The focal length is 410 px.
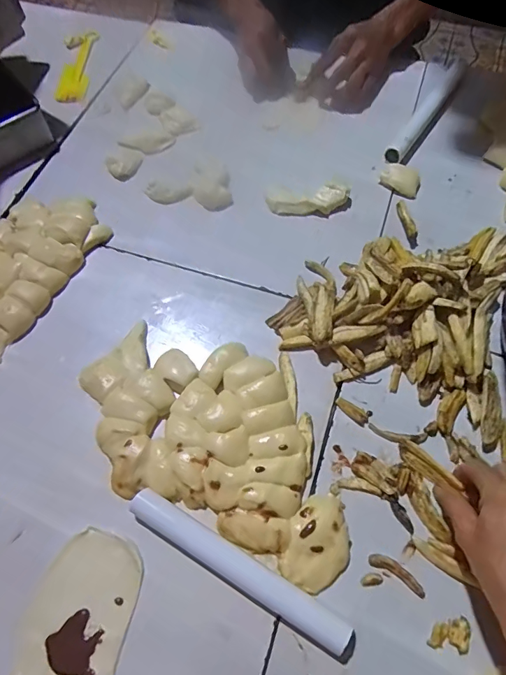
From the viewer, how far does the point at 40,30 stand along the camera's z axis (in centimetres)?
68.4

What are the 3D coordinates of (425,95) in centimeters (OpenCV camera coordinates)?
(26.4, -37.0, 62.2)

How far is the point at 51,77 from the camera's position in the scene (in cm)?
69.9

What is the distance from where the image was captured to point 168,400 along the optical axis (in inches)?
16.89

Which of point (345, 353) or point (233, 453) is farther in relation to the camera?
point (345, 353)

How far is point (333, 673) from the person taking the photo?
33.9 centimetres

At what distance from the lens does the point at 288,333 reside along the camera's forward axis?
1.529ft

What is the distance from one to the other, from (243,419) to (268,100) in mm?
519

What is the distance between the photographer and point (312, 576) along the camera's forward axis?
0.357 m

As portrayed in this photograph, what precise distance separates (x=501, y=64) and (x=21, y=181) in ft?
7.943

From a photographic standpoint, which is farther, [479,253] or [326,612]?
[479,253]

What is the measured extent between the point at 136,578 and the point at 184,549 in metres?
0.047

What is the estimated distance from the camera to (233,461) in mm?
392

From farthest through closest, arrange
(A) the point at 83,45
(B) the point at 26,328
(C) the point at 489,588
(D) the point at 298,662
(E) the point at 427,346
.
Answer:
(A) the point at 83,45 → (B) the point at 26,328 → (E) the point at 427,346 → (D) the point at 298,662 → (C) the point at 489,588

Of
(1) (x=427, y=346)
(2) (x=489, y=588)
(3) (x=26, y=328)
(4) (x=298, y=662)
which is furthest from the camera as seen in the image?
(3) (x=26, y=328)

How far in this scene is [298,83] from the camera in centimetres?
63.3

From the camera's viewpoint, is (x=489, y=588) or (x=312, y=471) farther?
(x=312, y=471)

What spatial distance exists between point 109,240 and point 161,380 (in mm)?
225

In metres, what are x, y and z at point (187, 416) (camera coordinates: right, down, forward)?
(-0.066, 0.081, 0.413)

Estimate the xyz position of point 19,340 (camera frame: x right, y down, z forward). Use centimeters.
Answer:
(-27.1, 0.4, 47.3)

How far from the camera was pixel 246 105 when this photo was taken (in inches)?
25.22

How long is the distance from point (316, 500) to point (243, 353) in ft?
0.555

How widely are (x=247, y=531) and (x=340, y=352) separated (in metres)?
0.204
